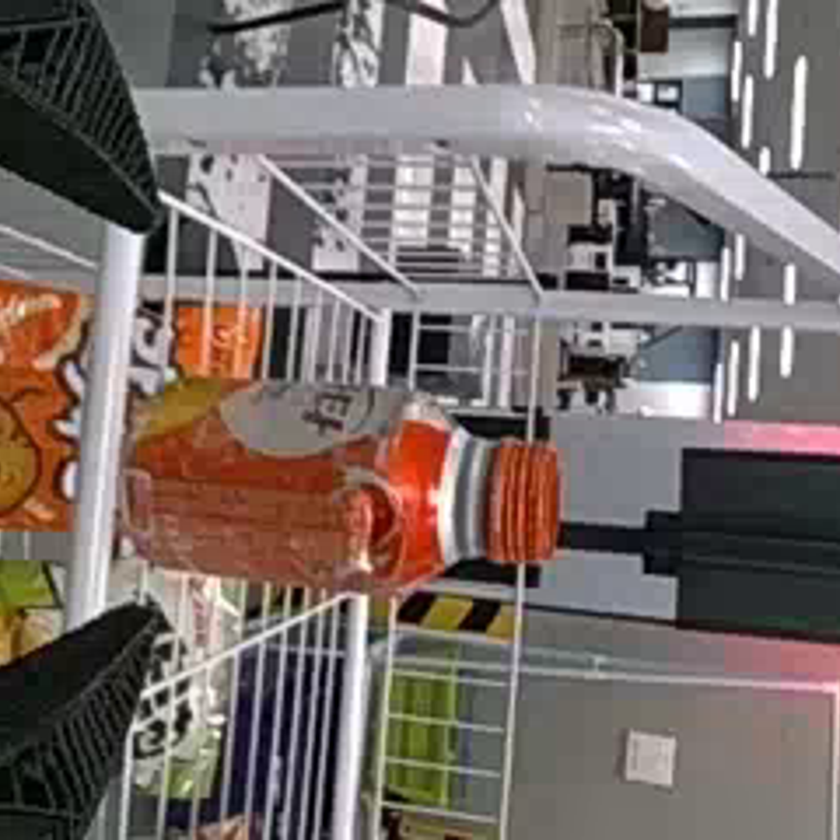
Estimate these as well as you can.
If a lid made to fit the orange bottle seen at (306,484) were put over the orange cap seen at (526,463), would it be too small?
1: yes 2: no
2
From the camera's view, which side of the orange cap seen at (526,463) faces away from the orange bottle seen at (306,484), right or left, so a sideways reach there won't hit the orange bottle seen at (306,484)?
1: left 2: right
2
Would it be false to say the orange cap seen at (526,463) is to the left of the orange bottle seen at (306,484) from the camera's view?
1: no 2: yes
2
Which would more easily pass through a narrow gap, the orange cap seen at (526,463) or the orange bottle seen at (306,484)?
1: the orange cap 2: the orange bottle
1
